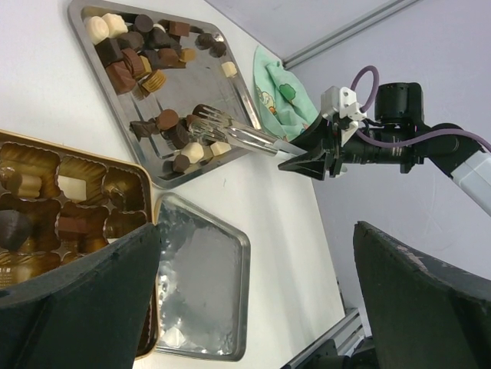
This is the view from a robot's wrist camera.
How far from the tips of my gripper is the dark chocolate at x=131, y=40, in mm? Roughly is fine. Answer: Around 388 millimetres.
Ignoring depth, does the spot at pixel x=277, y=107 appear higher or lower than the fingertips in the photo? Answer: Higher.
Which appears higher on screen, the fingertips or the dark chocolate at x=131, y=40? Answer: The dark chocolate at x=131, y=40.
